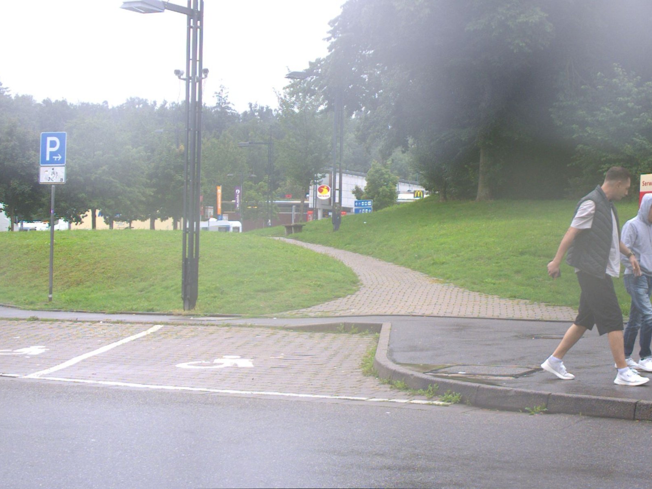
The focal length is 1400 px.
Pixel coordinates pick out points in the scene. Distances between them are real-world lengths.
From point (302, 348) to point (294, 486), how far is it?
918 centimetres

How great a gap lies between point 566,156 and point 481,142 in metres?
3.02

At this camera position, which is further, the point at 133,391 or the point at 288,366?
the point at 288,366

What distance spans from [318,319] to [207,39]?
211 inches

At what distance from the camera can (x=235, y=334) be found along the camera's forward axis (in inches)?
763

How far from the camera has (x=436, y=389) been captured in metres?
12.4

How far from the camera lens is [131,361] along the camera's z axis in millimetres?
16310

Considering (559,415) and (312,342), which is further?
(312,342)

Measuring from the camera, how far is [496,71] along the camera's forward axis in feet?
145

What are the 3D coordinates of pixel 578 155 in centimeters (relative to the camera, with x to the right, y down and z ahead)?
(868, -302, 4802)

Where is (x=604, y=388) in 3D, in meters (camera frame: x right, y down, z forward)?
(2.38, 1.22, 11.97)

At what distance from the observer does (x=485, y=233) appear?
3431 centimetres

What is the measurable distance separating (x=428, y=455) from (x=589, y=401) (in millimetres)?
2248

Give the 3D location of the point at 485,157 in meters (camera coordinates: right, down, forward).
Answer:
(5.83, -3.18, 51.28)

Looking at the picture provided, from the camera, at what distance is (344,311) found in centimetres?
2240

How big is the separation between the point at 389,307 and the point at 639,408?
11.7 m

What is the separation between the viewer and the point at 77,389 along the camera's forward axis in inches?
529

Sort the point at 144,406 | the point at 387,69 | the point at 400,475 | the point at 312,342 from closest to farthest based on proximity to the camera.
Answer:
the point at 400,475 → the point at 144,406 → the point at 312,342 → the point at 387,69

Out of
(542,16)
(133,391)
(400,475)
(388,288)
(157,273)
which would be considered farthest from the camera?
(542,16)

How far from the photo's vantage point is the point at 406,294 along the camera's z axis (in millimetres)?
24304

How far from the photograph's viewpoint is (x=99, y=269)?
2830 cm

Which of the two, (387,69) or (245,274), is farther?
(387,69)

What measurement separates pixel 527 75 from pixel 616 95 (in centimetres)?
854
